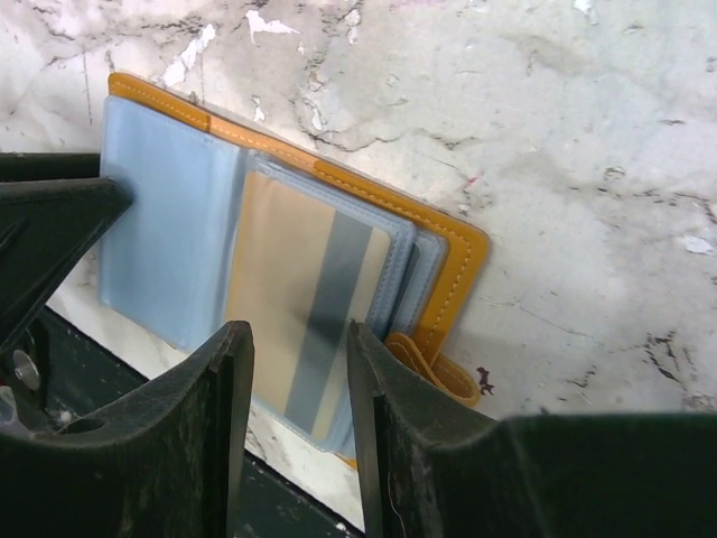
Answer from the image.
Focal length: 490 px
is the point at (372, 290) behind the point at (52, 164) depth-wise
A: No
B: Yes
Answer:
A
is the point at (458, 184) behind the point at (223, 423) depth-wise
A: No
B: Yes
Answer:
B
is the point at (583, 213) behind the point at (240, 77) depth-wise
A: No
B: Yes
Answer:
A
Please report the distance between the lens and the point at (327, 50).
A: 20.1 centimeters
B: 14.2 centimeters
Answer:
B
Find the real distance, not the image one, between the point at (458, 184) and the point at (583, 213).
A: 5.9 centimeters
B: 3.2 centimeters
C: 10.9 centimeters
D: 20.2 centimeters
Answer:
B
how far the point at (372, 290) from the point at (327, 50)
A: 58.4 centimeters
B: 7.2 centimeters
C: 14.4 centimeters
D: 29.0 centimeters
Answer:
B
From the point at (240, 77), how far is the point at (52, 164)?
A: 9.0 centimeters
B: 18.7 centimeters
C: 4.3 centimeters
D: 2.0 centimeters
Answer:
A
